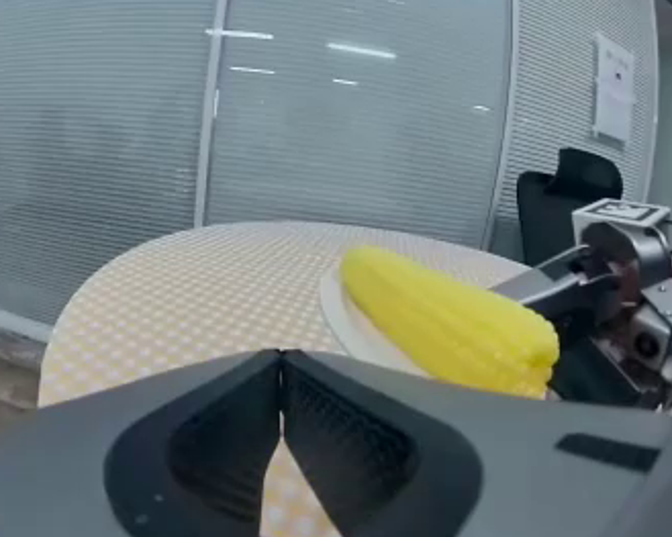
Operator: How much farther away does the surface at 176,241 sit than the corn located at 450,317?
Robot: 406 millimeters.
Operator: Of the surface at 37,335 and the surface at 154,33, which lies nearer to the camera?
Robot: The surface at 154,33.
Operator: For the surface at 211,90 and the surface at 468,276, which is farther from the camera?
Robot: The surface at 211,90.
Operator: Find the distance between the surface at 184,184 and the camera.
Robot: 913 millimeters.
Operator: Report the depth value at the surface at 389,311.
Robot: 178 millimeters.
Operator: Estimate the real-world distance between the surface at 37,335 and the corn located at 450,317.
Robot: 1585 millimeters.
